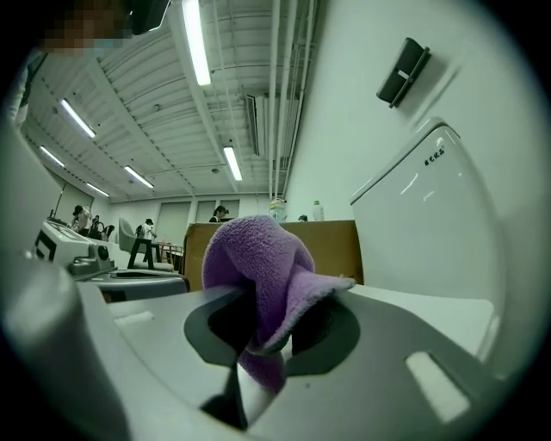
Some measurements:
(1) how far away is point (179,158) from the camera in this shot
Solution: 2890 millimeters or so.
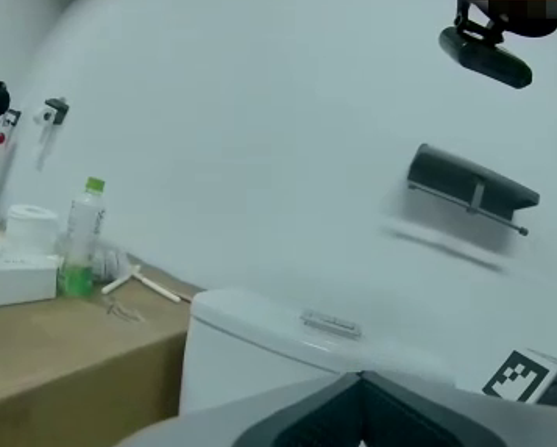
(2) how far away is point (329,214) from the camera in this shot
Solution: 525 millimeters or so.
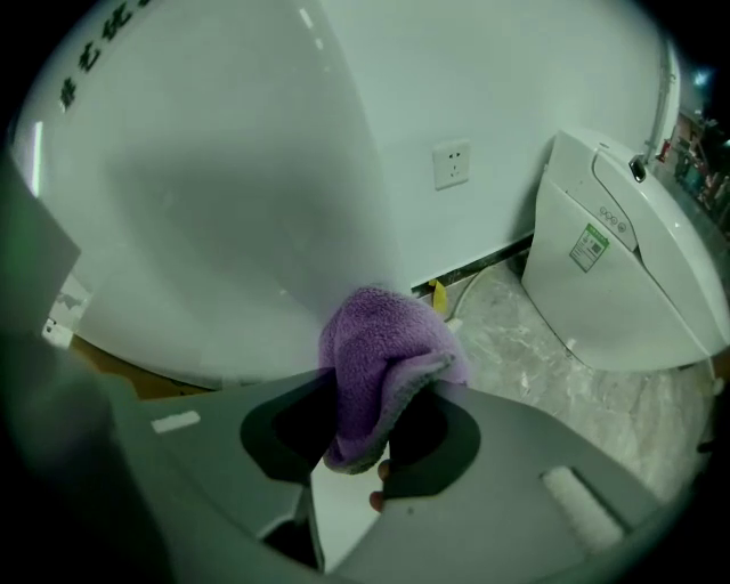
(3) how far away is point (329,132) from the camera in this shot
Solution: 202 millimeters or so.
